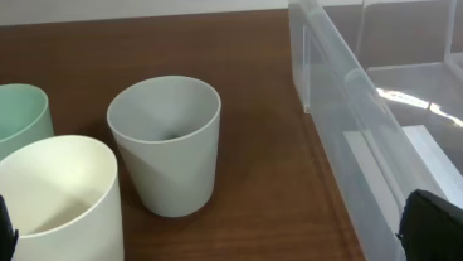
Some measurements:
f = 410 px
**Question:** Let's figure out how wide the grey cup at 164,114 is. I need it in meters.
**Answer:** 0.066 metres.

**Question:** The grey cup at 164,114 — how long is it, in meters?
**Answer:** 0.099 metres.

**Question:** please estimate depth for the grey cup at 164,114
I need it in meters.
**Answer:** 0.323 metres.

